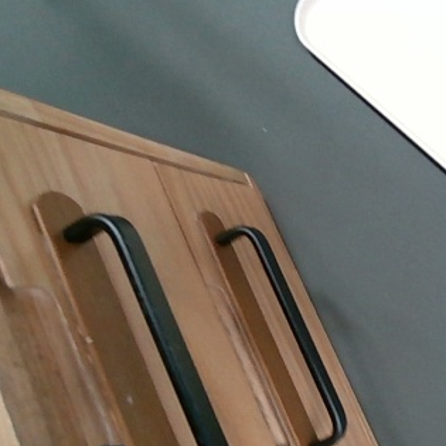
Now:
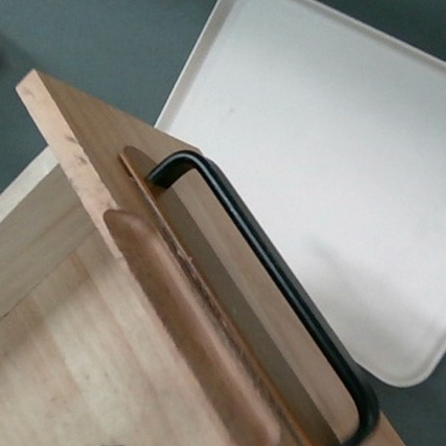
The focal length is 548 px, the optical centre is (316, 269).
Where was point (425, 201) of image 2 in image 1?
out of view
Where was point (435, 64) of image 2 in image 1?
out of view
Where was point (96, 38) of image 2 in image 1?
out of view
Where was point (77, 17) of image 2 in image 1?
out of view
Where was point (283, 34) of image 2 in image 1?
out of view
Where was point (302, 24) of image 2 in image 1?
out of view
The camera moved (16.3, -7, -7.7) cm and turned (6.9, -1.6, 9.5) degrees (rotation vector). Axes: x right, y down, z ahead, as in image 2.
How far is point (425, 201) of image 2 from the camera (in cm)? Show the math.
Match in image 1: out of view, so can't triangulate
Depth ≈ 49.0 cm
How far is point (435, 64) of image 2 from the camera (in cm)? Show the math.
Match in image 1: out of view, so can't triangulate
Depth ≈ 48.7 cm
